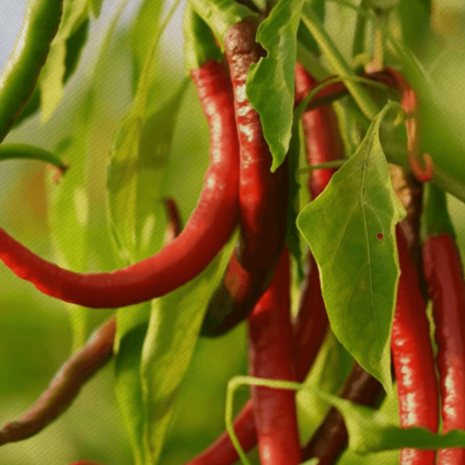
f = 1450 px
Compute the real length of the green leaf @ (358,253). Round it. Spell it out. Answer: nine centimetres
